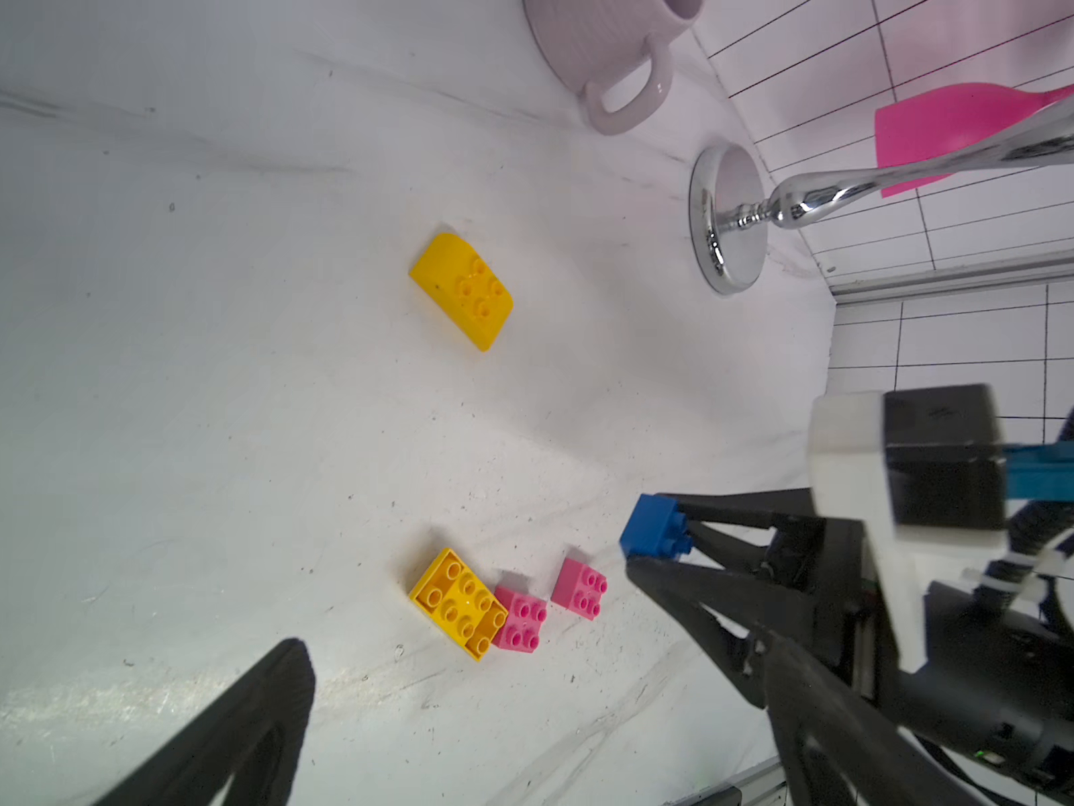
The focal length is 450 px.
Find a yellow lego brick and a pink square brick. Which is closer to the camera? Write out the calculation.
Yellow lego brick: at (450, 273), depth ≈ 25.6 cm
Pink square brick: at (580, 589), depth ≈ 33.8 cm
Compare the depths: 25.6 < 33.8
Answer: yellow lego brick
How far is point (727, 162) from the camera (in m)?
0.481
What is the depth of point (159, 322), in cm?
18.1
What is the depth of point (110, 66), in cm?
16.9
